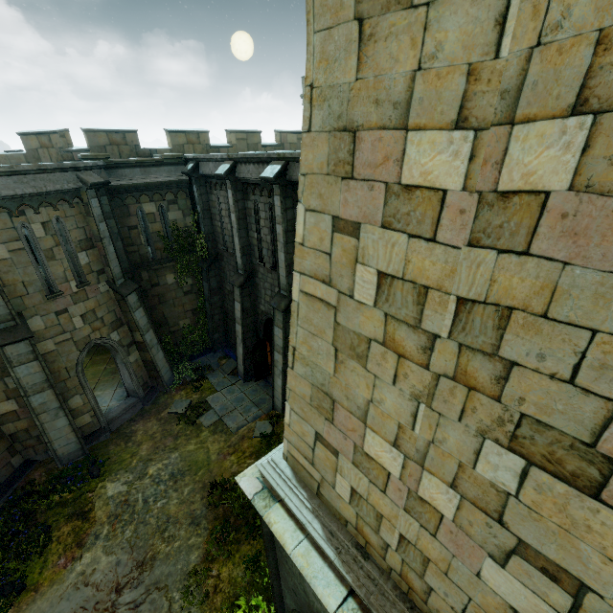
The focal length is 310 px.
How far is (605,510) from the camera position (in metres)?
1.92

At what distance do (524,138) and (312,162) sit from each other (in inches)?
71.6

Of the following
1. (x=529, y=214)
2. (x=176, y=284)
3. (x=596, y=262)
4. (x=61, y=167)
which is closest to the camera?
(x=596, y=262)

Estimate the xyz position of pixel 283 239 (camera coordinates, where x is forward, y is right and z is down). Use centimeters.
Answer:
(1043, -77, -227)

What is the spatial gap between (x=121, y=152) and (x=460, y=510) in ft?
64.0

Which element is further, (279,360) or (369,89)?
(279,360)

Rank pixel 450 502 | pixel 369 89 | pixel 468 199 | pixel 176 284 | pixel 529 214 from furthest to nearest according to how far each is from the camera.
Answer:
pixel 176 284 > pixel 450 502 > pixel 369 89 > pixel 468 199 > pixel 529 214

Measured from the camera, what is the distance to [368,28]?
2.29 meters

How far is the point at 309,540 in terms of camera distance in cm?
455

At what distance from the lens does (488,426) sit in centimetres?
237

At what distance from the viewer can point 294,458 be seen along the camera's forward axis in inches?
196

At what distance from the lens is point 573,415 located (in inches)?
75.9

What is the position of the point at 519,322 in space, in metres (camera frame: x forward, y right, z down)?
(2.02, 1.41, 0.10)

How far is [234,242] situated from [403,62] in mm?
11819

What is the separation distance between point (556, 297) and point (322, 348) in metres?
2.34

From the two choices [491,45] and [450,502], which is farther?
[450,502]

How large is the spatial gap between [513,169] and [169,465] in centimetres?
1372

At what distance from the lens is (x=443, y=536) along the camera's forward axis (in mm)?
2990

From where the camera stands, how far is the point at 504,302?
6.77ft

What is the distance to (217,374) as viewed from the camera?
16156 millimetres

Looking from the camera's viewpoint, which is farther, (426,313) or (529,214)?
(426,313)

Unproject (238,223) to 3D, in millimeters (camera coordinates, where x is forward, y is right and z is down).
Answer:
(12570, -2809, -3398)

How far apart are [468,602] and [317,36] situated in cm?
540
